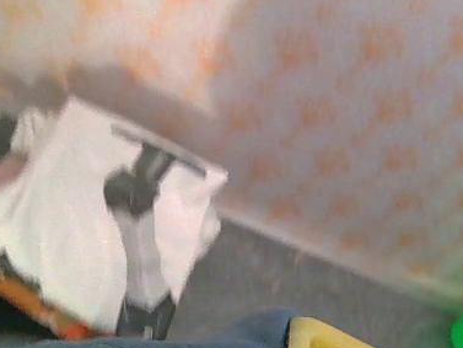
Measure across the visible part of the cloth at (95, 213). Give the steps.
True span ~ 19.5 cm
Opposite edges: (23, 171), (190, 269)
Apparent span = sqrt((190 - 23)**2 + (269 - 171)**2) = 194 px
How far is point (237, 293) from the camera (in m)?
0.67
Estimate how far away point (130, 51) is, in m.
0.56
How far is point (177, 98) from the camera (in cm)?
60.7
